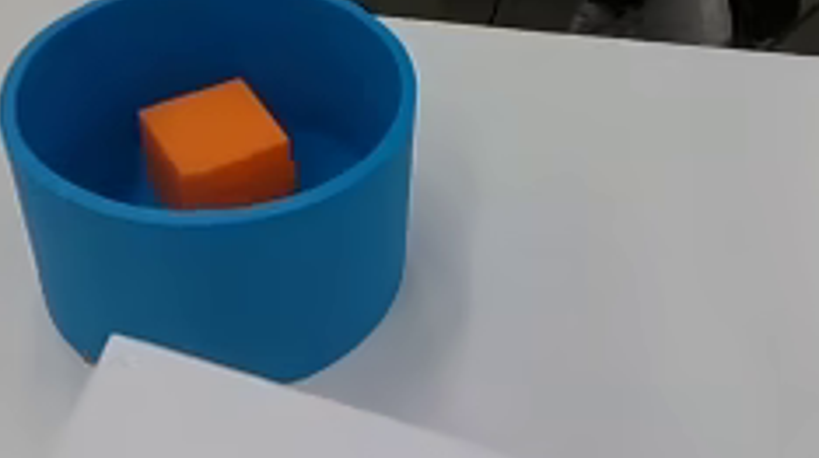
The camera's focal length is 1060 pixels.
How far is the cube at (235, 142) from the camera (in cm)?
46.9
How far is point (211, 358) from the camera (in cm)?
42.6
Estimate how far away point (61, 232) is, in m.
0.397
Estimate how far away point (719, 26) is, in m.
2.170
